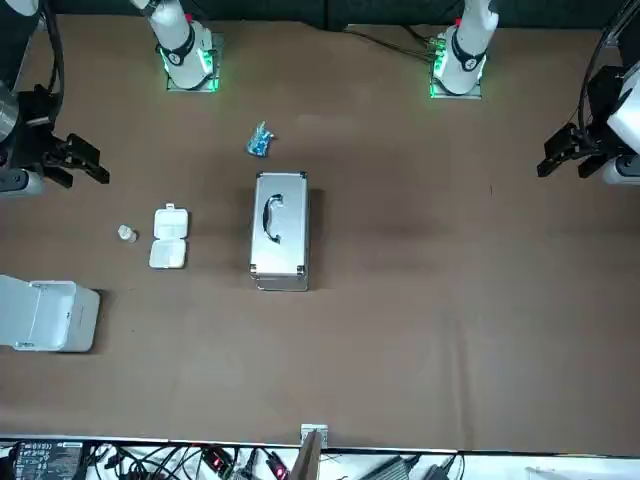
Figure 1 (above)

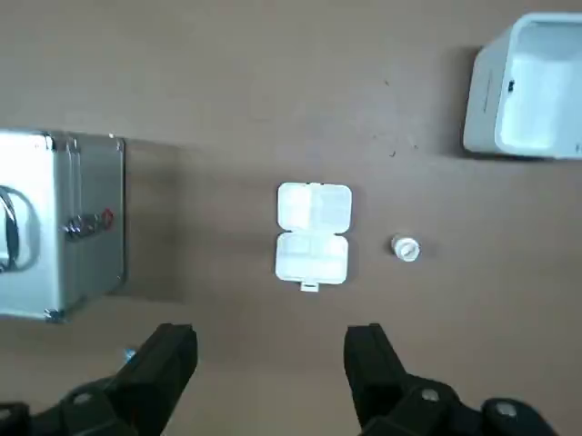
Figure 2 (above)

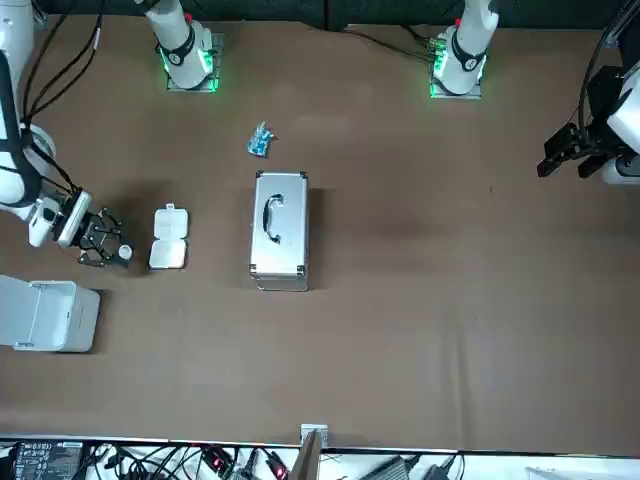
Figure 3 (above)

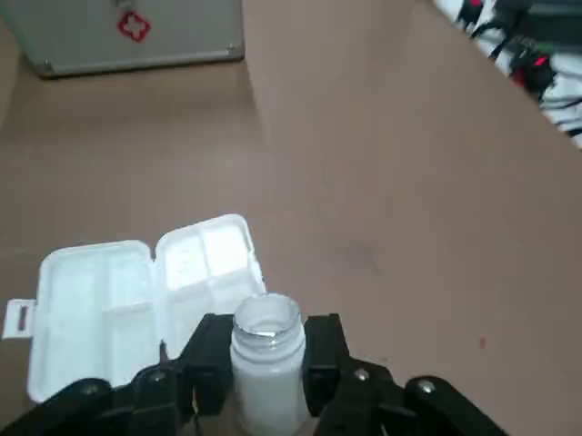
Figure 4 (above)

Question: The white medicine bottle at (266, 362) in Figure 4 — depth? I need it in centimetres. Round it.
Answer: That's 11 centimetres.

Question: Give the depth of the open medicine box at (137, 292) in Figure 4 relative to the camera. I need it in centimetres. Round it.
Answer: It's roughly 26 centimetres from the lens.

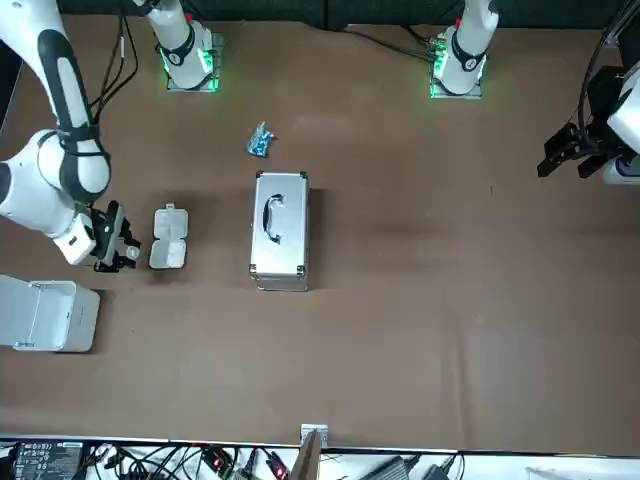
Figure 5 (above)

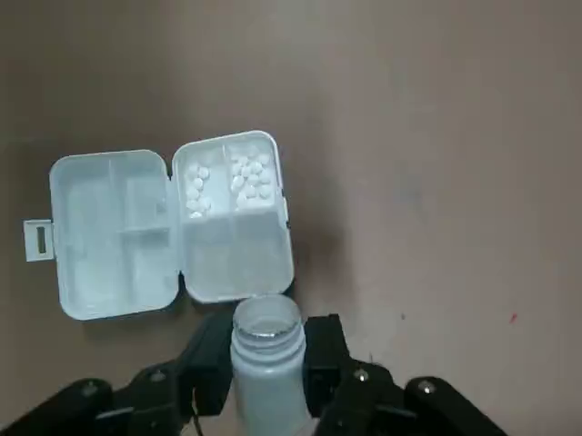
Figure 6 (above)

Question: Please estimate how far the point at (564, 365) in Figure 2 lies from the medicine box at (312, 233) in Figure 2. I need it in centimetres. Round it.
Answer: Looks like 46 centimetres.

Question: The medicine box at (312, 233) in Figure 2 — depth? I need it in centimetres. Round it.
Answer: The depth is 55 centimetres.

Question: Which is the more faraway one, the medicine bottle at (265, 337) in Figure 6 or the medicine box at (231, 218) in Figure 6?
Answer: The medicine box, by depth.

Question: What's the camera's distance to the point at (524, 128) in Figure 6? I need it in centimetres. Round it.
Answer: That's 25 centimetres.

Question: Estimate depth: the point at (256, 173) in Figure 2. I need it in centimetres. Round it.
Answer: 55 centimetres, roughly.

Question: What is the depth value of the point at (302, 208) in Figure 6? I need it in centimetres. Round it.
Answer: Around 25 centimetres.

